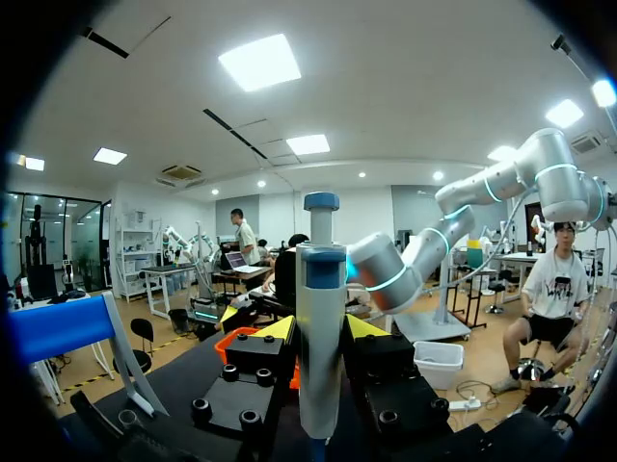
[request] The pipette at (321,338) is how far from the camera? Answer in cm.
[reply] 9.1 centimeters
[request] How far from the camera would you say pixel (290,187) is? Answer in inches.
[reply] 201.2 inches
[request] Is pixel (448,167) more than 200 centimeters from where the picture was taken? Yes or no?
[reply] yes
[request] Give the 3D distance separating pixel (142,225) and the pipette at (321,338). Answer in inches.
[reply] 202.7 inches
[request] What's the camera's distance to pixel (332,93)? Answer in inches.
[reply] 69.3 inches
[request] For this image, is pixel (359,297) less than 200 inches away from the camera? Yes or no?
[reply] yes
